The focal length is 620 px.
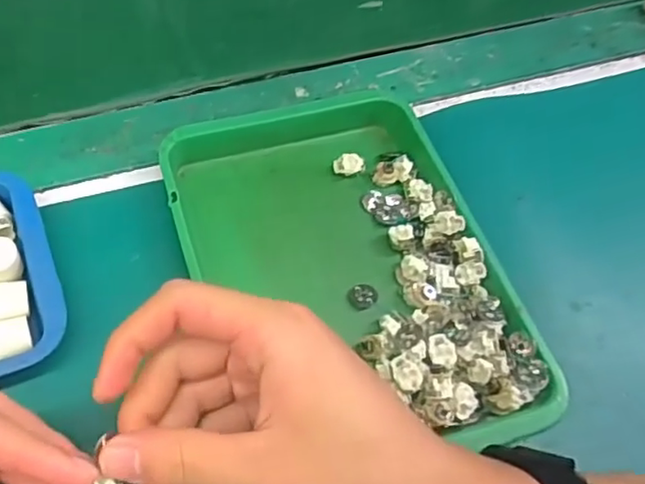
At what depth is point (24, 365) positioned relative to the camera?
0.943ft

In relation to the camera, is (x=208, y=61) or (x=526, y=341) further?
(x=208, y=61)

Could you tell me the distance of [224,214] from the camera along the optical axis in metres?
0.369

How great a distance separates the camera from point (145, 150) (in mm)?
382

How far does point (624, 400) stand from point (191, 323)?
0.808 ft

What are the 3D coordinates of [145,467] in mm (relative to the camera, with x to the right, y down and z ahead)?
(-66, 83, 227)

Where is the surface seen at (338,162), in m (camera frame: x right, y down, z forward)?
(0.007, -0.050, 0.390)

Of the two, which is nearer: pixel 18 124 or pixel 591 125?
pixel 18 124

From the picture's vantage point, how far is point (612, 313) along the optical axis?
1.265 feet

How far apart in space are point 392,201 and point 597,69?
0.198 meters

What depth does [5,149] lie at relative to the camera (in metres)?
0.359

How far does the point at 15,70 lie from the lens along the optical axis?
0.395m

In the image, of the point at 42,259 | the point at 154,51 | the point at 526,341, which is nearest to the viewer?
the point at 42,259

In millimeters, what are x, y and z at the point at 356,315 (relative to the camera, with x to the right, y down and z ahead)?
(15, 40, 353)

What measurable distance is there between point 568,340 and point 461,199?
9.3cm

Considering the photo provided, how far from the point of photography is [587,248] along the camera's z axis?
398mm

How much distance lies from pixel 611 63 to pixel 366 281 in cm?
26.3

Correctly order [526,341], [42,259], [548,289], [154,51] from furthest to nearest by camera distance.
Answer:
[154,51]
[548,289]
[526,341]
[42,259]

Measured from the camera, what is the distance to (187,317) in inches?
9.30

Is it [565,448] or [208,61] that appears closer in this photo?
[565,448]

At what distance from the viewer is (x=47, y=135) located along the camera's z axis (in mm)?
370

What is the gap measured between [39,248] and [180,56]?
0.186 metres

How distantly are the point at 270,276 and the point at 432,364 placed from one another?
96 millimetres
